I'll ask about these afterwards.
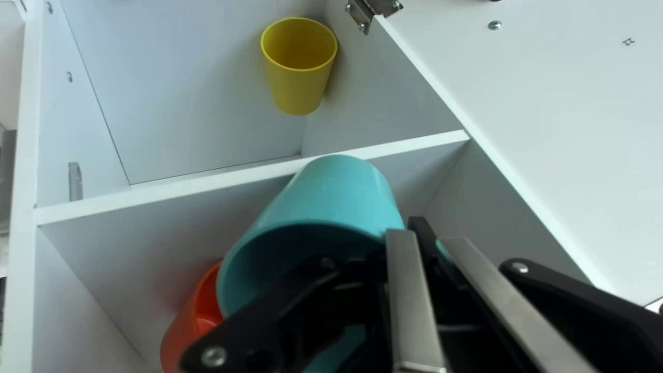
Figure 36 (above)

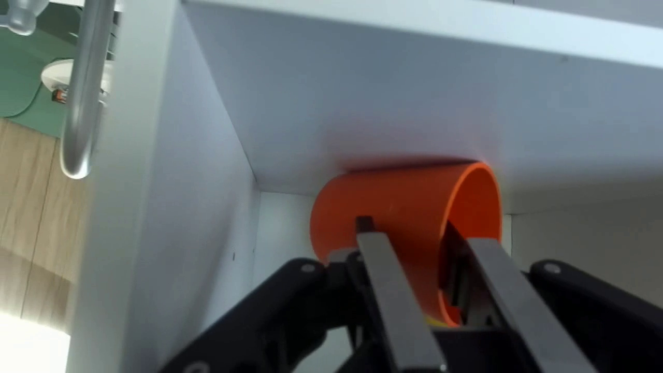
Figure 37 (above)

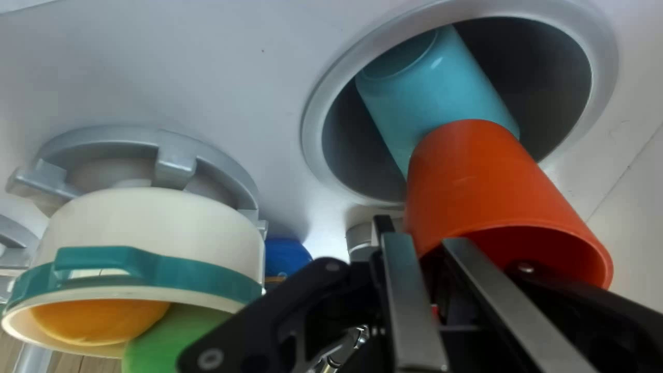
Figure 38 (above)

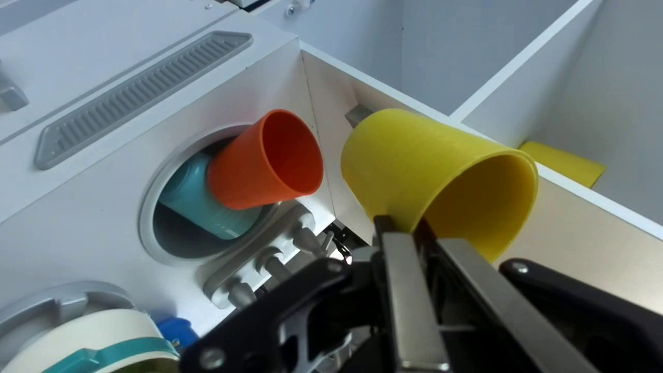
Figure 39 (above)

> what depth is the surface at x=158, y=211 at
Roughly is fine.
around 33 centimetres
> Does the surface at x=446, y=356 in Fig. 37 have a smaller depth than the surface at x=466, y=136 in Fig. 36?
yes
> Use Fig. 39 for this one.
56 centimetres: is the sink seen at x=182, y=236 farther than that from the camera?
no
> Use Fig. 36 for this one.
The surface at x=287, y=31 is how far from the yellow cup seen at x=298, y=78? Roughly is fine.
around 6 centimetres
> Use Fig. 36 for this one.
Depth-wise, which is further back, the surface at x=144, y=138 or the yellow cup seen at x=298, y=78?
the surface at x=144, y=138
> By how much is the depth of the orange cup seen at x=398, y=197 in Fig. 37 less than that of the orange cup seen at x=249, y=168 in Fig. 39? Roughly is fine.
13 centimetres
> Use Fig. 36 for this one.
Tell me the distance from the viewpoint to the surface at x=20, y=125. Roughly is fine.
around 19 centimetres
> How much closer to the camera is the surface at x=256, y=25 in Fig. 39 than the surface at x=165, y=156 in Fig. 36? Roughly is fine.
14 centimetres
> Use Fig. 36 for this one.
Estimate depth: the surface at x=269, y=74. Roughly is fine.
around 40 centimetres
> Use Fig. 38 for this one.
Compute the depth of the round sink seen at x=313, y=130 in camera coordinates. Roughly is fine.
around 20 centimetres
